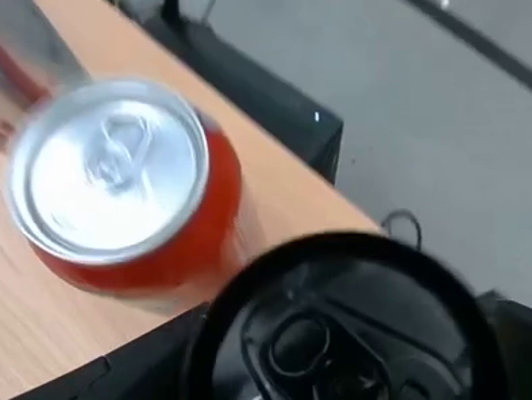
The arm brings its fingertips to the orange can at 122,185 by translating the gripper 0.063 m left, 0.029 m up and 0.018 m forward.
Laterally, the black-topped can at 344,364 lies away from the gripper tips by 0.006 m left.
